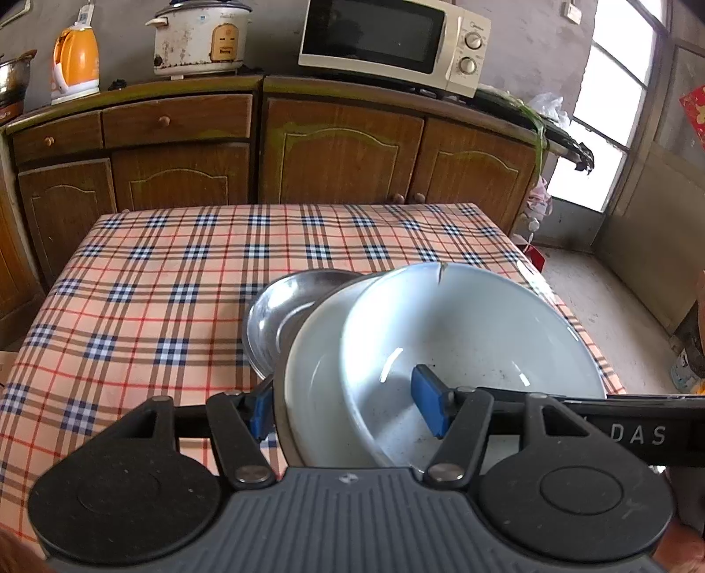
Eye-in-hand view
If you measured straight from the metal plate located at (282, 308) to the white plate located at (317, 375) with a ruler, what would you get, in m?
0.313 meters
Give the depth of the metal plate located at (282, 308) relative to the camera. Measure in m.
0.413 meters
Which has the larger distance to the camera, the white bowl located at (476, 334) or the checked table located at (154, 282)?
the checked table
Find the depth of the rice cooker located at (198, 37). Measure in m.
0.563 meters
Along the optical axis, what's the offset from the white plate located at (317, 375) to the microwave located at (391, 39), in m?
0.496 meters
